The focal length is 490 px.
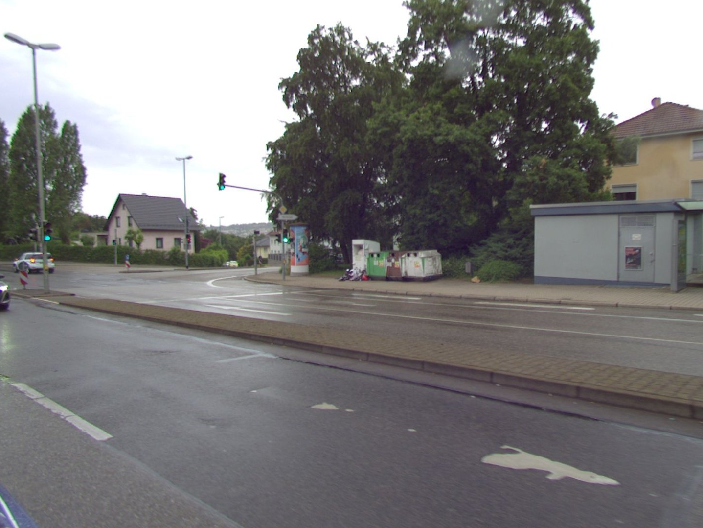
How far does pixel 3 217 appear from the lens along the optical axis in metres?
59.6

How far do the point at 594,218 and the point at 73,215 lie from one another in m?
55.4

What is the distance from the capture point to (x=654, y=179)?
3409 centimetres

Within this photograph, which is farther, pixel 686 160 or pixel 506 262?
pixel 686 160

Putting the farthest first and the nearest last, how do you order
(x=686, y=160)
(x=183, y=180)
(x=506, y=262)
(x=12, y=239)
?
1. (x=12, y=239)
2. (x=183, y=180)
3. (x=686, y=160)
4. (x=506, y=262)

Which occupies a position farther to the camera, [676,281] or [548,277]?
[548,277]

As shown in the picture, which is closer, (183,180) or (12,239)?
(183,180)

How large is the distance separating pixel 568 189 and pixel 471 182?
734 cm

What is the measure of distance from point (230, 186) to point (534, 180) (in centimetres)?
1578

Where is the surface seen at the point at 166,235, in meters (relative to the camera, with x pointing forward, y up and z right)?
(70.63, 3.96, -25.83)

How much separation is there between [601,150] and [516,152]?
502 centimetres

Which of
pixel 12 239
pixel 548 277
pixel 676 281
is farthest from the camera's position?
pixel 12 239

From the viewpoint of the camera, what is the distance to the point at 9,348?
9044mm

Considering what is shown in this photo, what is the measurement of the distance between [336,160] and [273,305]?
17.3 m

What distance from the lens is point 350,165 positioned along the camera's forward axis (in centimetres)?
2995

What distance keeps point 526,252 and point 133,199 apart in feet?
203

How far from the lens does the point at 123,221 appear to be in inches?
2745

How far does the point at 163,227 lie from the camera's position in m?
70.0

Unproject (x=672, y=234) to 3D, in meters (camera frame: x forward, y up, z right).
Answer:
(16.87, 1.02, 11.62)

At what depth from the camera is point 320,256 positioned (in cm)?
3389

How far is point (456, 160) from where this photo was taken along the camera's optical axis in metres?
29.2

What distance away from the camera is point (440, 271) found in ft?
81.5

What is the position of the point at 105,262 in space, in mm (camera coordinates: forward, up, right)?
(58029, 187, -27950)
